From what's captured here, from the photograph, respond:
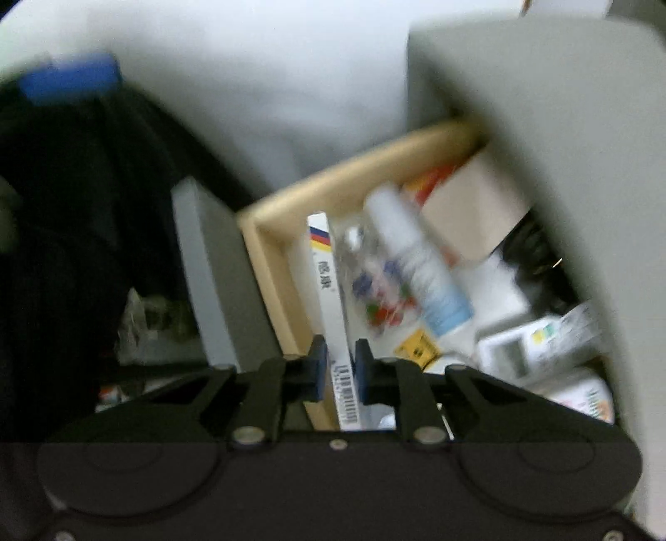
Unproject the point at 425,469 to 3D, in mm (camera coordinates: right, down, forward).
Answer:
(15, 34, 45)

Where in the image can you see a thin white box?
(329, 300)

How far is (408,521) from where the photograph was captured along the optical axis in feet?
0.114

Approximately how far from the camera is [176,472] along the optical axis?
4.1 centimetres

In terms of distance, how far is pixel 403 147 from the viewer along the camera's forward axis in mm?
233

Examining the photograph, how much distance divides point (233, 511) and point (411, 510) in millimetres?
27

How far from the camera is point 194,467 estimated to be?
43mm

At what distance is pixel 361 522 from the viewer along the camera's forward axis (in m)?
0.035

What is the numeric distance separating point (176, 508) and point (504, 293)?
256 millimetres

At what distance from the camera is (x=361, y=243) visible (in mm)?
268

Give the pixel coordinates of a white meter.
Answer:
(512, 354)

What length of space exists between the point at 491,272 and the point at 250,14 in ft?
0.949

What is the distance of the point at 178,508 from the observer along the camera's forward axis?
3.3cm

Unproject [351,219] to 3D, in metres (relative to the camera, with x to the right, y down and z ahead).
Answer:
(0.011, -0.053, 0.290)

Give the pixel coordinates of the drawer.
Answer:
(267, 246)

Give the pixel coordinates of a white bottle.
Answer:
(416, 266)

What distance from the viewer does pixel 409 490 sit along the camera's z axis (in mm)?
41
